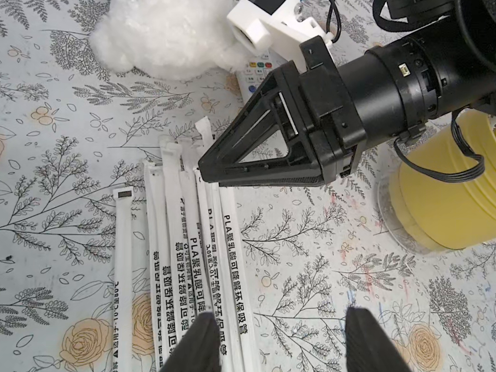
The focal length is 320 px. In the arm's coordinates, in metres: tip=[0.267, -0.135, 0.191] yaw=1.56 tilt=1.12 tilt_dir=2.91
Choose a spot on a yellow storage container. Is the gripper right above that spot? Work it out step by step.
Yellow storage container: pixel (474, 190)
Going straight down, the gripper lands at: (177, 355)
Gap right in the image: about 0.211 m
Gap up in the image: about 0.110 m
Image right, in the arm's axes = (cos(yaw), sin(yaw)) = (cos(1.56), sin(1.56)) = (0.011, 1.000)
Image up, in the arm's axes = (-sin(yaw), cos(yaw)) = (-1.000, 0.011)
Move = gap right * image right + gap up * image up = 0.211 * (0.011, 1.000) + 0.110 * (-1.000, 0.011) = (-0.108, 0.212) m
Target = tip + move = (0.267, -0.135) + (-0.108, 0.212) = (0.159, 0.077) m
Length of the move = sqrt((-0.108)^2 + 0.212^2) = 0.238 m
Lined up (within 0.02 m)? 0.238 >= 0.02, so no
